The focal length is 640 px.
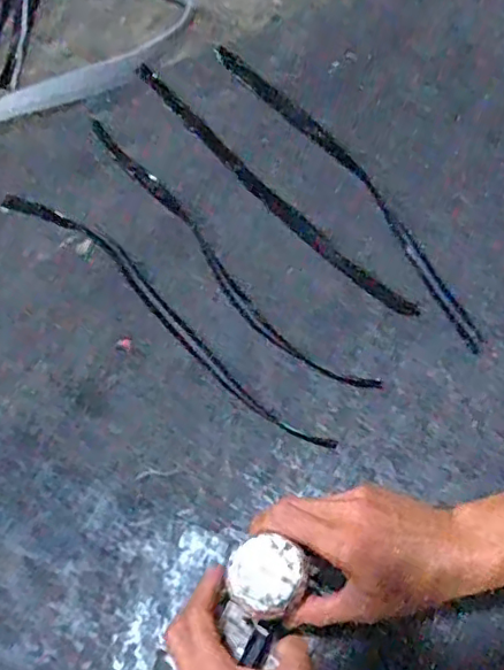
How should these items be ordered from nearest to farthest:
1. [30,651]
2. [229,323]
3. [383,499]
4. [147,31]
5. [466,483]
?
[383,499], [30,651], [466,483], [229,323], [147,31]

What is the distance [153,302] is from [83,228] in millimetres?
126

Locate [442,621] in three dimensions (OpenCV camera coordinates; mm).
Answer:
(121, 182, 391)

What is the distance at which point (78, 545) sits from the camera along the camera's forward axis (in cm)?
55.6

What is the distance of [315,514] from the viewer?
0.411m

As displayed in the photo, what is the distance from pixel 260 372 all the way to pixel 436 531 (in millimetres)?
262

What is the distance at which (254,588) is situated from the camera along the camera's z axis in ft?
1.278

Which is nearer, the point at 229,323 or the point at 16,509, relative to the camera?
the point at 16,509

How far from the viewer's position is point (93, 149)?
76.6 cm

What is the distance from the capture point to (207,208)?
720mm

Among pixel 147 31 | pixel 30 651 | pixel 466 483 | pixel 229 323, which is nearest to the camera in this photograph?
pixel 30 651

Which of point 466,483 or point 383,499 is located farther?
point 466,483

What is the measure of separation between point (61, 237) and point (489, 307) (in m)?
0.461

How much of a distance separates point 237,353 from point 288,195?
19.5 cm

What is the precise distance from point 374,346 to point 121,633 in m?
0.350

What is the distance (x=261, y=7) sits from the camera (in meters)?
0.881

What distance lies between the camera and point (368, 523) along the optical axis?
40.5 cm

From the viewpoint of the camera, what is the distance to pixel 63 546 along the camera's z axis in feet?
1.823

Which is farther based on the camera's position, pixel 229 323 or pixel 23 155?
pixel 23 155

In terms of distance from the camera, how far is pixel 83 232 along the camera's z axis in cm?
71.1

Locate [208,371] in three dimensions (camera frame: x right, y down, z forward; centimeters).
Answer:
(-4.2, 3.7, 63.0)

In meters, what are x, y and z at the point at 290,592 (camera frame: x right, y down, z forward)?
(0.024, 0.160, 0.385)

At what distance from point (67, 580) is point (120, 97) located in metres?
0.557
